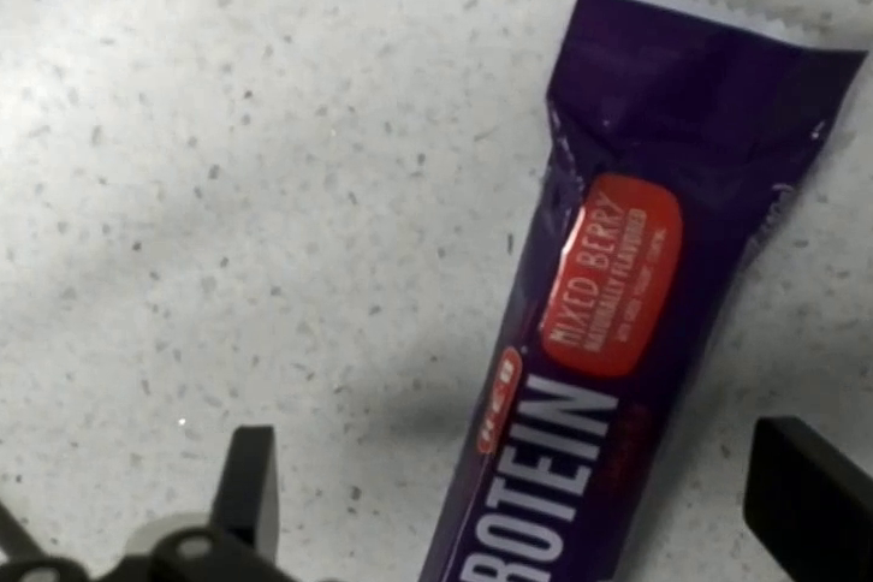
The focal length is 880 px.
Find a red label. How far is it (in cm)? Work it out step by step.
Position in the image: (624, 241)
Edge pixels: (579, 370), (647, 183)
Size in the image = sqrt((647 - 579)^2 + (370 - 183)^2) = 199 px
True size: about 3.5 cm
Distance = focal length * true size / size in the image = 880 * 3.5 / 199 = 15.5 cm
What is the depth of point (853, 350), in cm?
17.2
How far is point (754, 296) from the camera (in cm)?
17.1
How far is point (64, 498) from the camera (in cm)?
20.5
